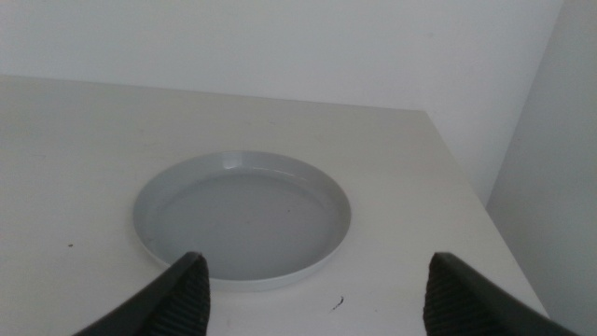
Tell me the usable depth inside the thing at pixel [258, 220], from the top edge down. 1.7 centimeters
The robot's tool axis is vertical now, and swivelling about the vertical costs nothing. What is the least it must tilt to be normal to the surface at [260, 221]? 0°
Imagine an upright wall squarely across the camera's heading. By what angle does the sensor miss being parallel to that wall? 31°
